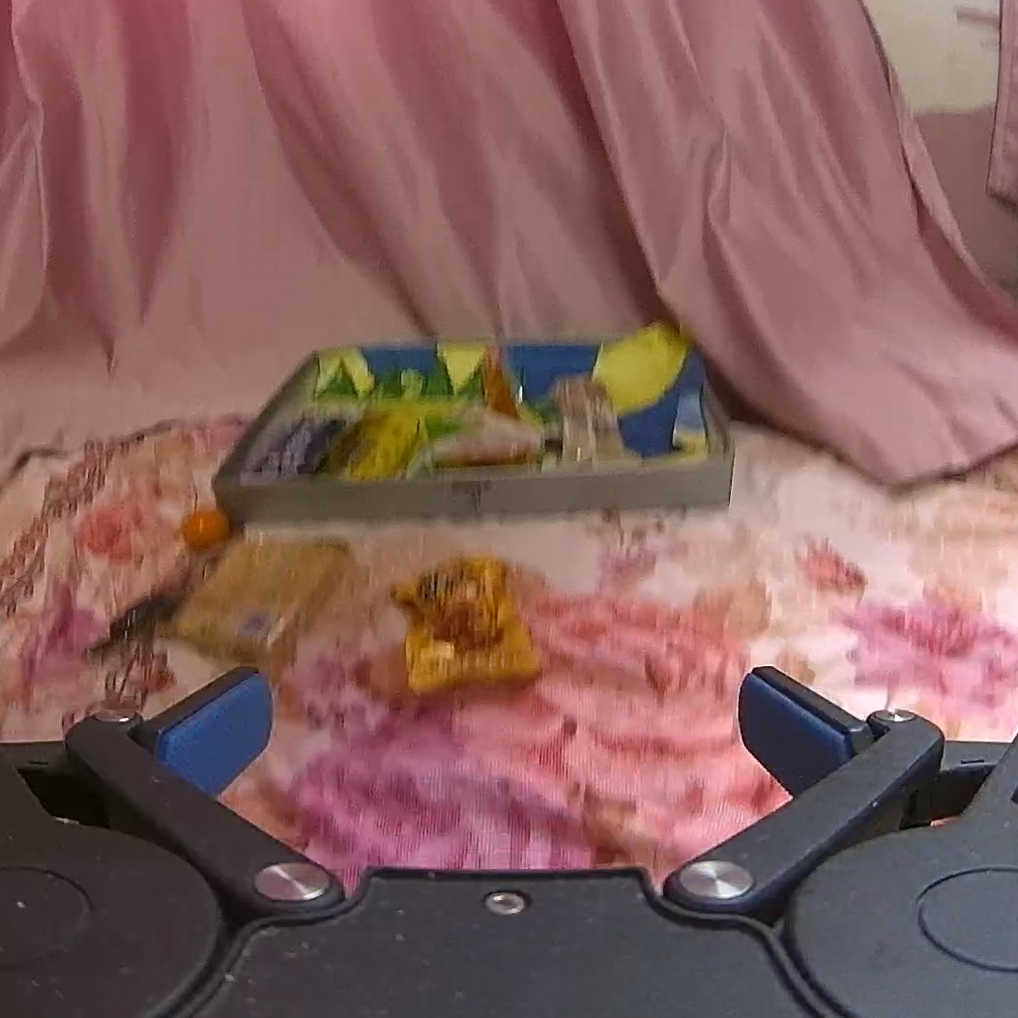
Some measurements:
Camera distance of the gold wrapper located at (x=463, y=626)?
35.9 cm
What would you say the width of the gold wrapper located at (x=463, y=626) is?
5.9 cm
